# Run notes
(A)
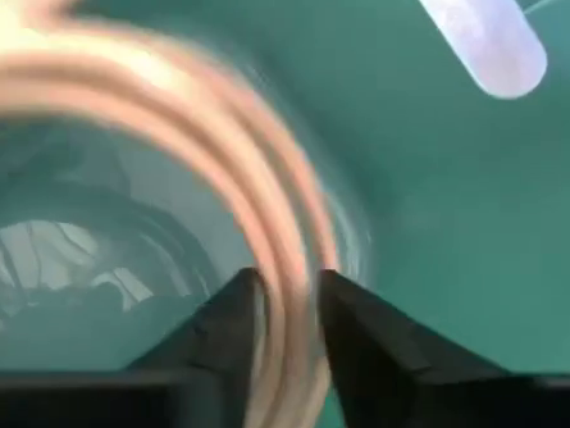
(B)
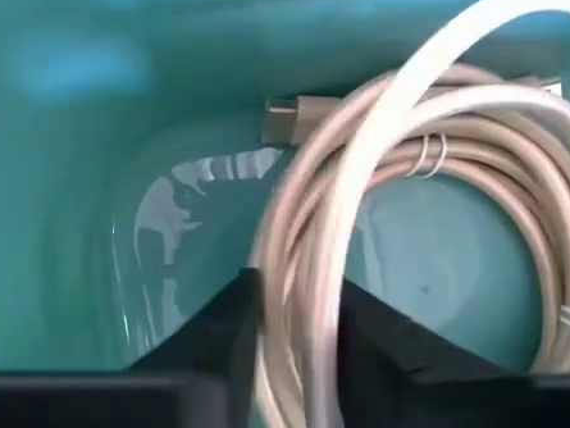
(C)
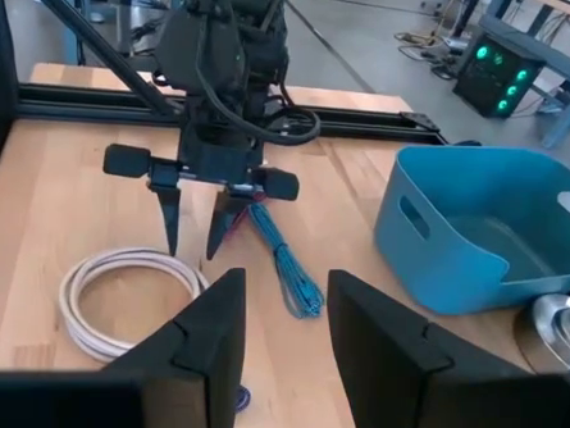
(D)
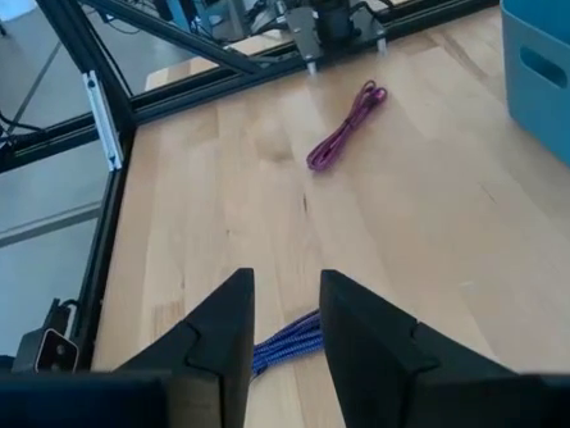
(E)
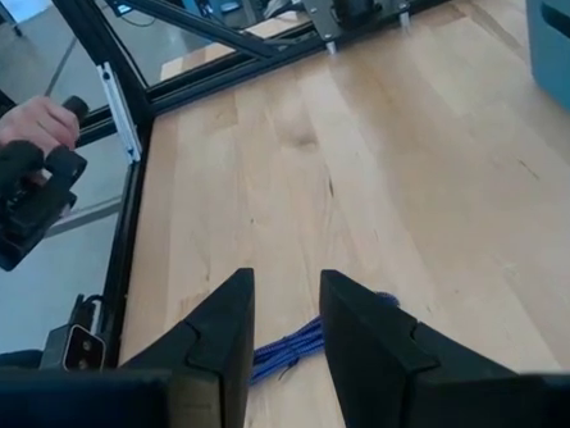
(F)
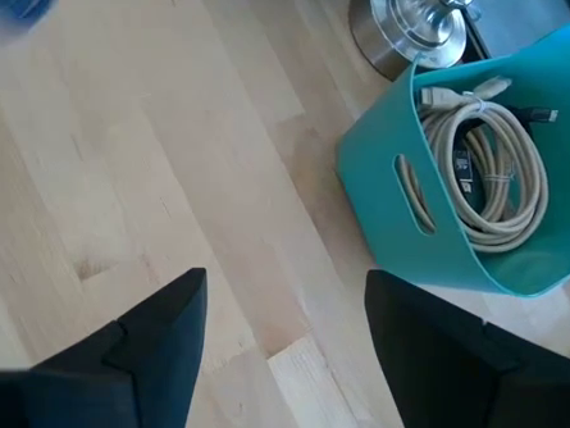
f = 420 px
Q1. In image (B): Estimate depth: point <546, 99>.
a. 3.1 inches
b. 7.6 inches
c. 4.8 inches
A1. c

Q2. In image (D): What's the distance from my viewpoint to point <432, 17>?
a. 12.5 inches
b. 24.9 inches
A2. b

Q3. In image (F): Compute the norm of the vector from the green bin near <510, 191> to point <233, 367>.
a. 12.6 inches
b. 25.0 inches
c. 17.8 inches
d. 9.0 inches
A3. a

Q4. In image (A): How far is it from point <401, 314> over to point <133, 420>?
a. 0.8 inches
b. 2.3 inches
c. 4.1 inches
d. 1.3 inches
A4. b

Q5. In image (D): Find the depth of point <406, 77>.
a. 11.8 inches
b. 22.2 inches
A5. b

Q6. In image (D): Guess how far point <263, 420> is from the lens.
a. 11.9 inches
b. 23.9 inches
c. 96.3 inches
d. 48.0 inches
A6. a

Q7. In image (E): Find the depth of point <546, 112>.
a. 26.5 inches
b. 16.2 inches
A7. b

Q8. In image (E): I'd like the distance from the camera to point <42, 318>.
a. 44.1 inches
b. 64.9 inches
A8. b

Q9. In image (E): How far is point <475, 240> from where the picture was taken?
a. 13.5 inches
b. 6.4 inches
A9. a

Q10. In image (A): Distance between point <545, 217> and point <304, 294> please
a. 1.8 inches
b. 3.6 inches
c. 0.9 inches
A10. b

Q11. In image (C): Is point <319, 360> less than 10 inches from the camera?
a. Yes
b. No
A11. b

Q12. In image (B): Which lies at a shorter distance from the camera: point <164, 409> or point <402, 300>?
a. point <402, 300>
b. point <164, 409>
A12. b

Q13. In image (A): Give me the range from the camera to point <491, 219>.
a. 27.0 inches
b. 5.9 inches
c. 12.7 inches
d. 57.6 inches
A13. b

